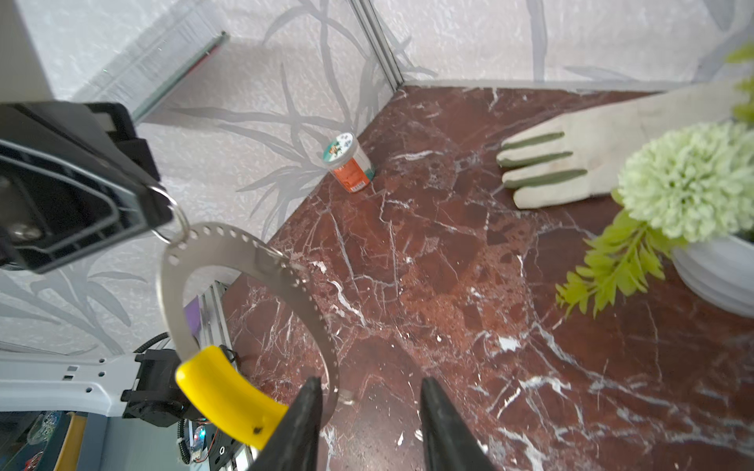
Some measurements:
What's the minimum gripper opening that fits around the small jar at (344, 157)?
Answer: About 7.5 cm across.
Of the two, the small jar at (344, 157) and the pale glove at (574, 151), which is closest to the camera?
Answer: Should be the pale glove.
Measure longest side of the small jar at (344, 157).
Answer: Maybe 11.0 cm.
